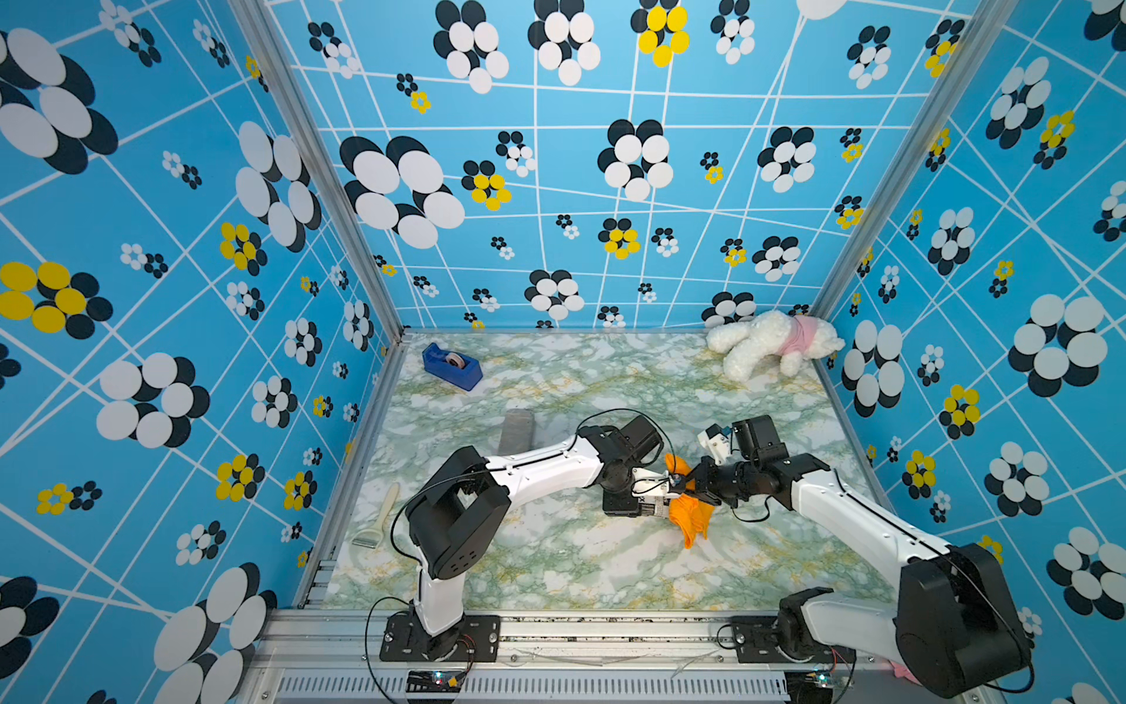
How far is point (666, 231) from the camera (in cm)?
103.3
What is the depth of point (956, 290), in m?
0.79
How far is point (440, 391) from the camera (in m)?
1.09
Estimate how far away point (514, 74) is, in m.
0.79
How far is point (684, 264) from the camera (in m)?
1.12
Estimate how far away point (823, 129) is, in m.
0.87
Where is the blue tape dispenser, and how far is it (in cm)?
(464, 373), 106.6 cm
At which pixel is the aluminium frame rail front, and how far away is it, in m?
(545, 657), 0.737 m
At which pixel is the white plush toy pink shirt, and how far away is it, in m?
(791, 339), 1.081 m
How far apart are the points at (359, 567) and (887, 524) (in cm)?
87.0
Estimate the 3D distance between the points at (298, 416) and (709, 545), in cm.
85.4
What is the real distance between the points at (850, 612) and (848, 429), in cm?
62.7
